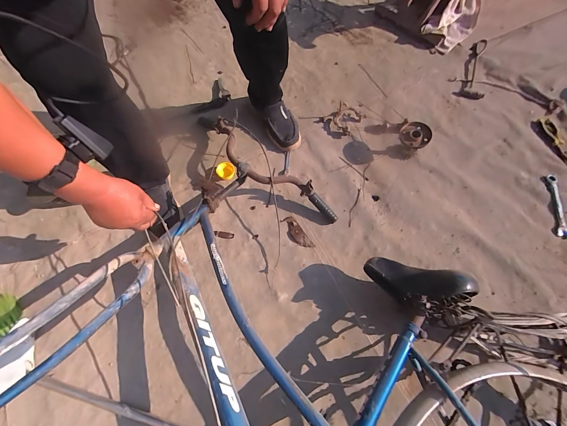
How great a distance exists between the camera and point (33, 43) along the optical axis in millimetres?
348

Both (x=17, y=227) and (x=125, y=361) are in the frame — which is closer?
(x=125, y=361)

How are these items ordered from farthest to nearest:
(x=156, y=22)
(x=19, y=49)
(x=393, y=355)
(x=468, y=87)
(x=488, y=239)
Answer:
(x=156, y=22) > (x=468, y=87) > (x=488, y=239) > (x=393, y=355) > (x=19, y=49)

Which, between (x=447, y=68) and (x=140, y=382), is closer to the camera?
(x=140, y=382)

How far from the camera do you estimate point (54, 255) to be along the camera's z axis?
741mm

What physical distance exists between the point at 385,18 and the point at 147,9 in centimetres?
98.7

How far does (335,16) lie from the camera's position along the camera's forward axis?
110.7cm

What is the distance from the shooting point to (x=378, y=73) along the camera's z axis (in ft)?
3.221

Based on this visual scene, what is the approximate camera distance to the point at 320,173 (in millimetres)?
835

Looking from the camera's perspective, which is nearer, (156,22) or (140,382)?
(140,382)

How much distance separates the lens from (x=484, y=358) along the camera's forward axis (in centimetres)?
61.2

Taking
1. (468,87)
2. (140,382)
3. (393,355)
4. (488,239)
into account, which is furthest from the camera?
(468,87)

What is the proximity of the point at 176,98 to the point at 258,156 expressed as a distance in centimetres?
40.2

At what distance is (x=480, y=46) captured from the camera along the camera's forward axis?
1021 mm

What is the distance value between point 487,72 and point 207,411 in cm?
141.9

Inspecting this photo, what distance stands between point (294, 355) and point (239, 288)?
212 mm

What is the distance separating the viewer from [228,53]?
40.89 inches

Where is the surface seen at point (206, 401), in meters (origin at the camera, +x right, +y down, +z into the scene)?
(-0.173, 0.424, 0.597)

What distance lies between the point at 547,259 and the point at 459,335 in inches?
14.31

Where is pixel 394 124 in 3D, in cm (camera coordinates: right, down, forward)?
(36.3, -28.9, 86.2)

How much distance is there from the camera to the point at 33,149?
1.035 feet

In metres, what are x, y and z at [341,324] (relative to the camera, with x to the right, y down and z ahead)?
(0.148, 0.281, 0.671)

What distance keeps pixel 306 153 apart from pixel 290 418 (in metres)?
0.706
